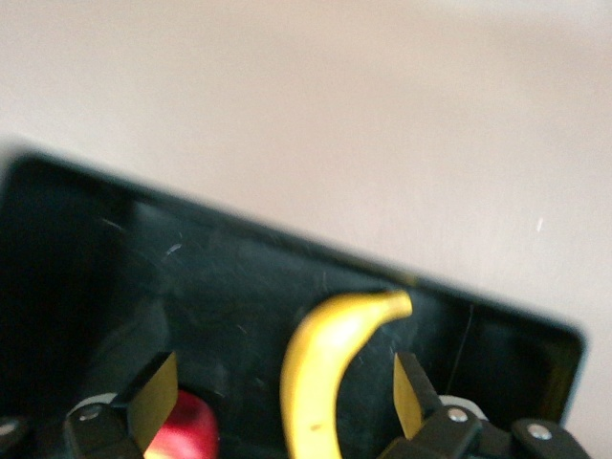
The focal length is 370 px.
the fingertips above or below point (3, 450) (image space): Above
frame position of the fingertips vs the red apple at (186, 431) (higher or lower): Higher
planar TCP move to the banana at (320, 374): 0.018 metres right / 0.038 metres down
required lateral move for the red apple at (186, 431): Left
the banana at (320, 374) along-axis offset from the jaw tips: 0.079 metres
